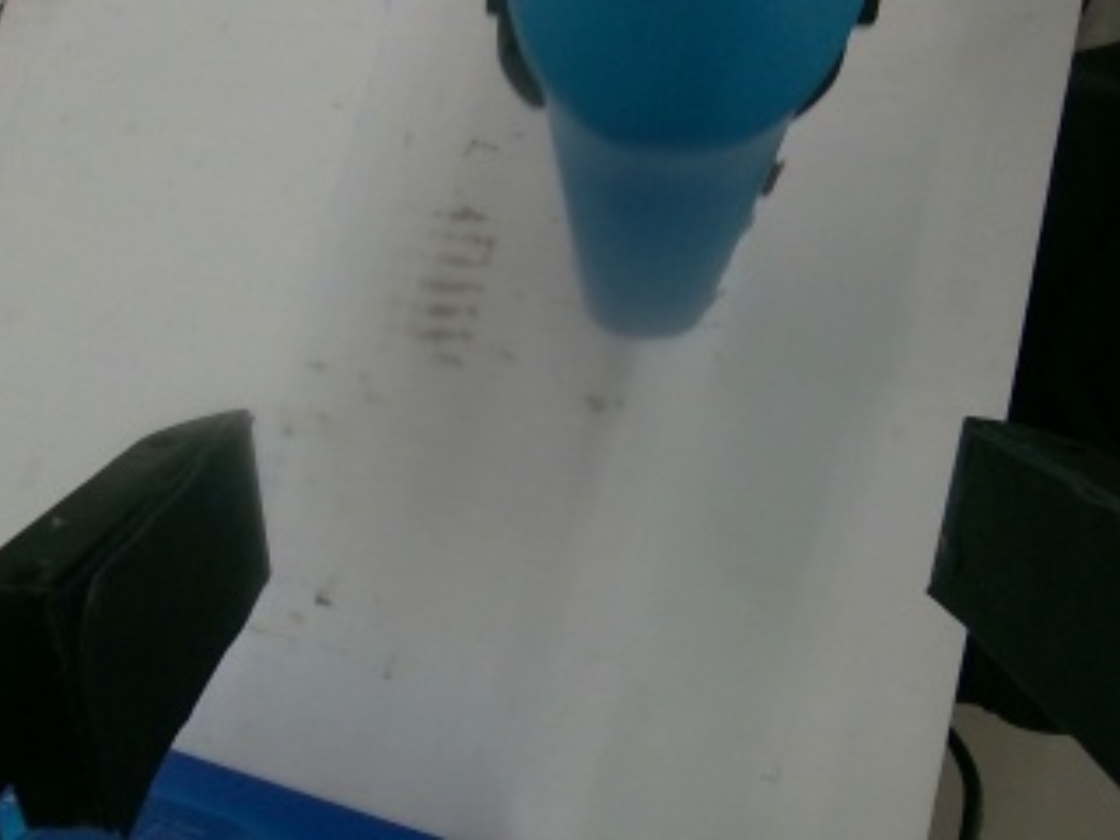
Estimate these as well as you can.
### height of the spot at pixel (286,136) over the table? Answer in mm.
0

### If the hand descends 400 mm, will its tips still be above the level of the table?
No

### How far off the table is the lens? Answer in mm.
324

